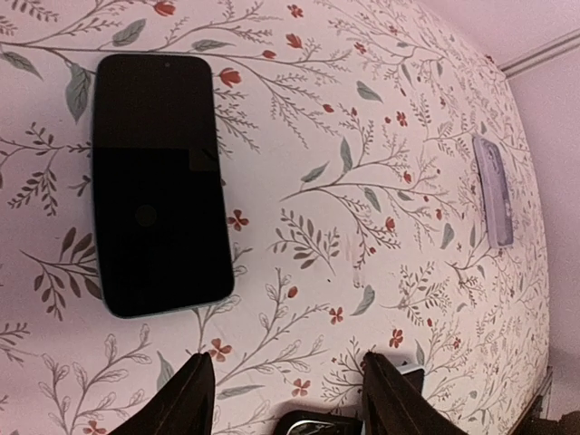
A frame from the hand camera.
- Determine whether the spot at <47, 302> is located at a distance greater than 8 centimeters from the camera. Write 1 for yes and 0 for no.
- 1
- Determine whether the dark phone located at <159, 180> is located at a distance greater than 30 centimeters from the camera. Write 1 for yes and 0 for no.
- 0
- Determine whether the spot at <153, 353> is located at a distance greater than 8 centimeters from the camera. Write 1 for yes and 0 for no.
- 1
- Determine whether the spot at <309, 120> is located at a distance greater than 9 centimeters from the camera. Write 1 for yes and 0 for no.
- 1
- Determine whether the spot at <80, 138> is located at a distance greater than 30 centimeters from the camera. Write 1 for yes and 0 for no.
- 0
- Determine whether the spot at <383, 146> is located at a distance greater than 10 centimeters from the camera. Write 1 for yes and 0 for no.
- 1
